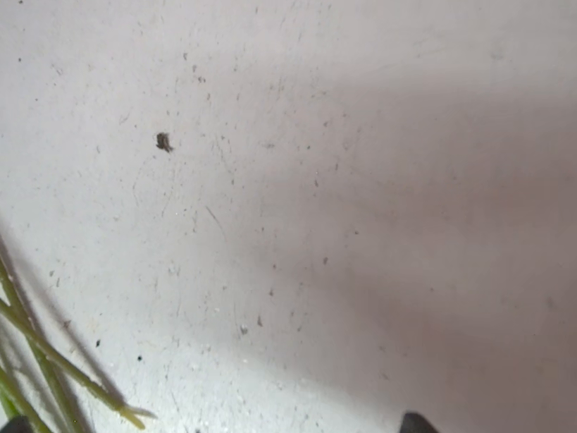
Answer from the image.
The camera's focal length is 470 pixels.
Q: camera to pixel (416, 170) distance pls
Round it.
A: 15cm
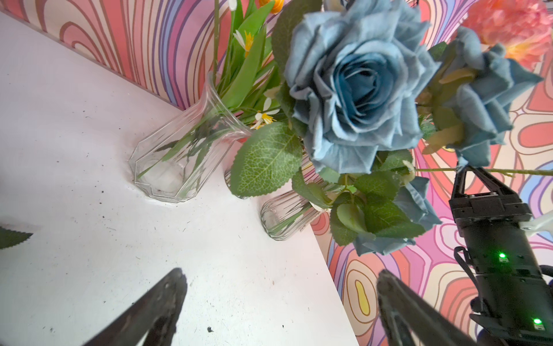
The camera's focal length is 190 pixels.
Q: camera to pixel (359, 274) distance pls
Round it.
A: 65cm
